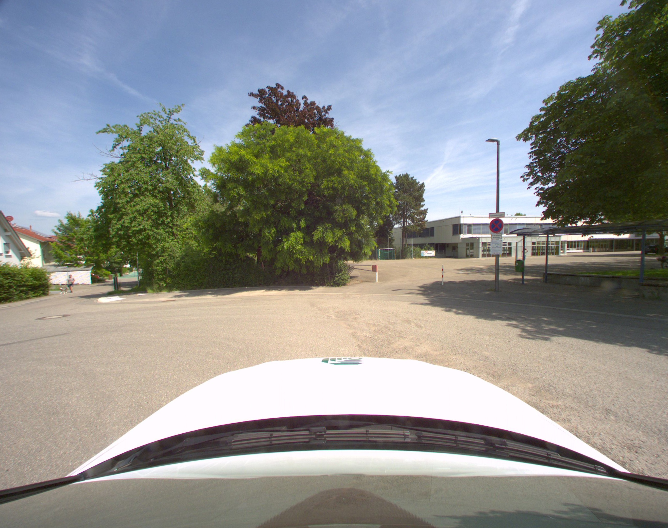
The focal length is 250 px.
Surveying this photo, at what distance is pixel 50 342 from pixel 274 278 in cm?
1005

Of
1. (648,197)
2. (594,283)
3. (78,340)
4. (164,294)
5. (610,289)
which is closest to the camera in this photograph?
(78,340)

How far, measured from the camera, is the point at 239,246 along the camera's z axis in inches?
564

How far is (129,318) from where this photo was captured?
26.7 ft

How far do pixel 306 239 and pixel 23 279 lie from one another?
66.7 ft

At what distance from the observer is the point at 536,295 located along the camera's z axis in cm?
881

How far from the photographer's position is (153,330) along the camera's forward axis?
6.38 meters

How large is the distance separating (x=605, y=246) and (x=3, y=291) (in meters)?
104

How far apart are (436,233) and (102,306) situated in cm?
5596

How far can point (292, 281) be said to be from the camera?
15097 mm

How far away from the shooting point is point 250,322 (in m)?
6.88

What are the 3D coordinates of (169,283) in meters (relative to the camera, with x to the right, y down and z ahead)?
(-10.18, 1.28, 15.06)

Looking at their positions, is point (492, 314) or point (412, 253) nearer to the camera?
point (492, 314)

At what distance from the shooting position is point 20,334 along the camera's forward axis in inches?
253

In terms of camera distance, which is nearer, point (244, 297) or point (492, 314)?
point (492, 314)

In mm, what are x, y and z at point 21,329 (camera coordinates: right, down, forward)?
(-8827, 1841, 6943)

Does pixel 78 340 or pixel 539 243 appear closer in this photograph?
pixel 78 340

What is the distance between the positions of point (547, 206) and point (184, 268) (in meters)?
18.8

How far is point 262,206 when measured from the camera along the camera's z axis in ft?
38.7

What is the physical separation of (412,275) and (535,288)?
7572 mm

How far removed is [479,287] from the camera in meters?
11.3

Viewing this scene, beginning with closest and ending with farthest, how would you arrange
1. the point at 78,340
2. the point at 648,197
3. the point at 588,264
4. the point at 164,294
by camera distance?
the point at 78,340 < the point at 648,197 < the point at 164,294 < the point at 588,264

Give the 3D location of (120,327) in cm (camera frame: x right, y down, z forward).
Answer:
(-597, 174, 684)
